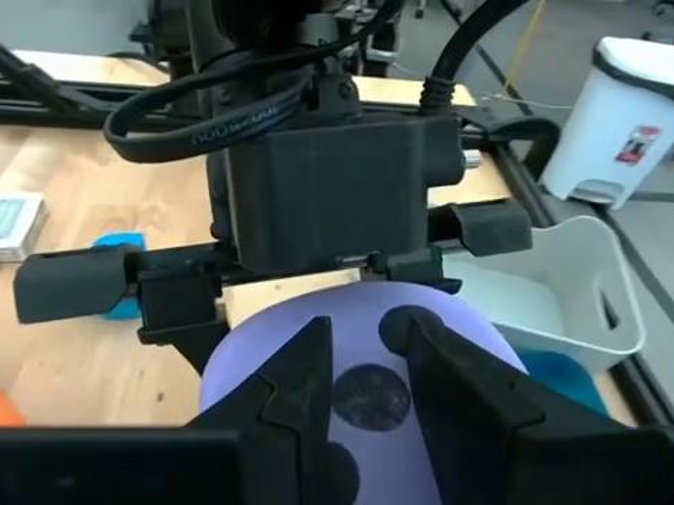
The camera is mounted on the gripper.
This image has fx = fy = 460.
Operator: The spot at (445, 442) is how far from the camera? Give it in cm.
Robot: 8.0 cm
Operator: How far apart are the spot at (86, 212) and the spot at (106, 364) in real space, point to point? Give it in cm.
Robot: 11.2 cm
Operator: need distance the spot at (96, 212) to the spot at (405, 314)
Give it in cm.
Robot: 27.0 cm
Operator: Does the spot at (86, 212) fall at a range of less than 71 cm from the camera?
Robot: yes
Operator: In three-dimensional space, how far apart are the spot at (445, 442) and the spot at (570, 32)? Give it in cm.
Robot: 288.5 cm
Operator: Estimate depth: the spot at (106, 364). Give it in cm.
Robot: 24.8 cm
